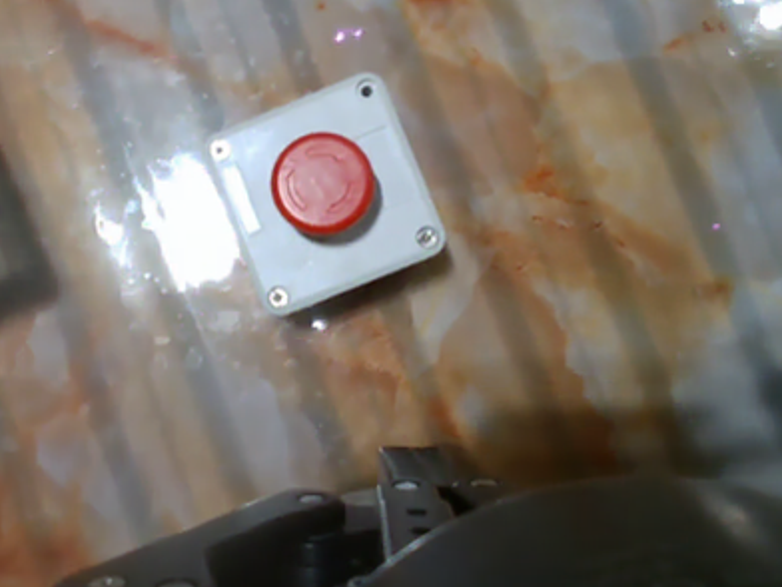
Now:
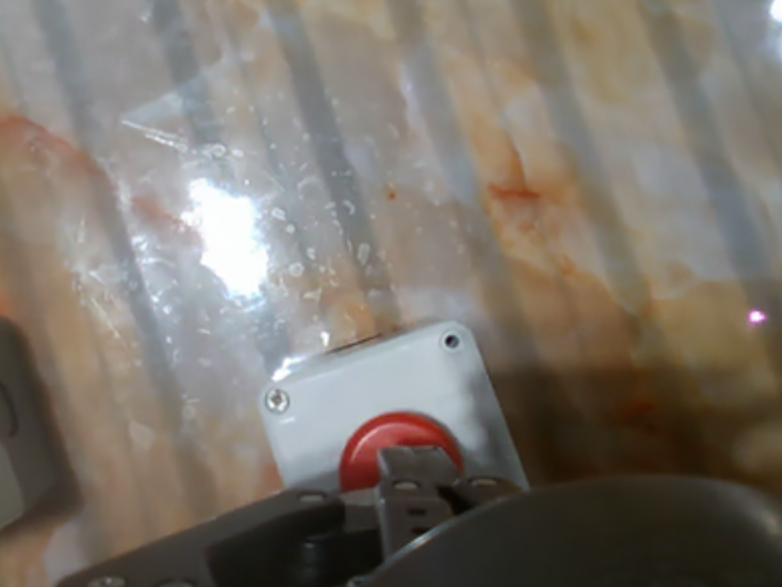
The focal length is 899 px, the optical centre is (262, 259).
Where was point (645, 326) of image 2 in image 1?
[544, 106]
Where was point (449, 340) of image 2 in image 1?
[364, 90]
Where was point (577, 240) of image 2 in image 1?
[483, 34]
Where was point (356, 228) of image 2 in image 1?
[290, 36]
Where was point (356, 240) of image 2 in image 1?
[290, 47]
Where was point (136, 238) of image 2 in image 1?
[95, 56]
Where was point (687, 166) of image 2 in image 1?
out of view
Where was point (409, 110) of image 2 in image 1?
out of view
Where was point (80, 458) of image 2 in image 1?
[56, 252]
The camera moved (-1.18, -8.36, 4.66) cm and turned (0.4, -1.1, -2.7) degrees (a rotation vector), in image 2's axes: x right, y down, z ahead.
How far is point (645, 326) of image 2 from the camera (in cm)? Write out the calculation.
In image 1: (544, 106)
Lens distortion: small
Without the rotation = (544, 106) rotated by (-0.4, 1.1, 2.7) degrees = (570, 125)
Disparity in y = 125 - 326 = -201 px
Pixels from centre = 125 - 259 = -134 px
Depth = (focal length * move down - pixels from centre * move ahead) / disparity = (899 * (-8.36) - (-134) * 4.66) / (-201) = (-7515.64 - (-624.44)) / (-201) = -6891.2 / (-201) = 34.3 cm
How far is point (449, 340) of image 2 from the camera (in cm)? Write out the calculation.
In image 1: (364, 90)
Lens distortion: small
Without the rotation = (364, 90) rotated by (-0.4, 1.1, 2.7) degrees = (389, 101)
Disparity in y = 101 - 340 = -239 px
Pixels from centre = 101 - 259 = -158 px
Depth = (focal length * move down - pixels from centre * move ahead) / disparity = (899 * (-8.36) - (-158) * 4.66) / (-239) = (-7515.64 - (-736.28)) / (-239) = -6779.36 / (-239) = 28.4 cm
